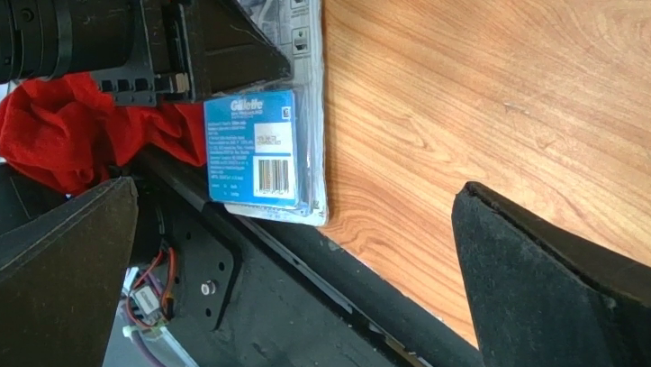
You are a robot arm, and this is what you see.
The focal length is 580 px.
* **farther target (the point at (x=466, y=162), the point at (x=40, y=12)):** The point at (x=466, y=162)
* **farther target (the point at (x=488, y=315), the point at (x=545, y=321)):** The point at (x=488, y=315)
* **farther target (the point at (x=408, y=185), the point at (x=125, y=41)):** The point at (x=408, y=185)
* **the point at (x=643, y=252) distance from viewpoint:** 25 cm
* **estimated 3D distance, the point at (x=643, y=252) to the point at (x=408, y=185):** 11 cm
